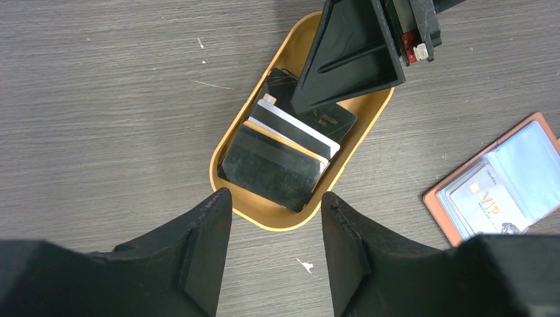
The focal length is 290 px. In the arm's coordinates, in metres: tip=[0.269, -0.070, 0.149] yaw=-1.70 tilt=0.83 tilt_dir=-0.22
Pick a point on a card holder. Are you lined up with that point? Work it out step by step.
Card holder: pixel (514, 168)
Going straight down, the gripper lands at: (265, 174)
Error right in the picture: about 0.265 m
Error up in the picture: about 0.002 m
Picture right, in the arm's axes = (cos(yaw), sin(yaw)) = (cos(-1.70), sin(-1.70)) = (-0.129, -0.992)
Picture up, in the arm's axes = (-sin(yaw), cos(yaw)) = (0.992, -0.129)
Move = error right * picture right + error up * picture up = 0.265 * (-0.129, -0.992) + 0.002 * (0.992, -0.129) = (-0.032, -0.263) m
Target = tip + move = (0.269, -0.070) + (-0.032, -0.263) = (0.237, -0.333) m
Length of the move = sqrt((-0.032)^2 + (-0.263)^2) = 0.265 m
Lined up (within 0.02 m)? 0.265 >= 0.02, so no
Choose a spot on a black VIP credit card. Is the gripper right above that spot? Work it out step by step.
Black VIP credit card: pixel (329, 119)
Going straight down, the gripper lands at: (265, 174)
Error right in the picture: about 0.056 m
Error up in the picture: about 0.050 m
Picture right, in the arm's axes = (cos(yaw), sin(yaw)) = (cos(-1.70), sin(-1.70)) = (-0.129, -0.992)
Picture up, in the arm's axes = (-sin(yaw), cos(yaw)) = (0.992, -0.129)
Move = error right * picture right + error up * picture up = 0.056 * (-0.129, -0.992) + 0.050 * (0.992, -0.129) = (0.042, -0.062) m
Target = tip + move = (0.269, -0.070) + (0.042, -0.062) = (0.311, -0.132) m
Length of the move = sqrt(0.042^2 + (-0.062)^2) = 0.075 m
Lined up (within 0.02 m)? 0.075 >= 0.02, so no
